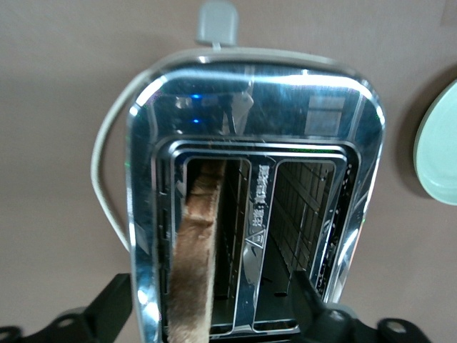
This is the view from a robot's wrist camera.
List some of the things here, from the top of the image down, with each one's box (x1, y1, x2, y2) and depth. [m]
- silver metal toaster: [126, 48, 385, 342], 0.153 m
- mint green plate: [413, 80, 457, 205], 0.372 m
- brown bread slice: [168, 160, 226, 343], 0.133 m

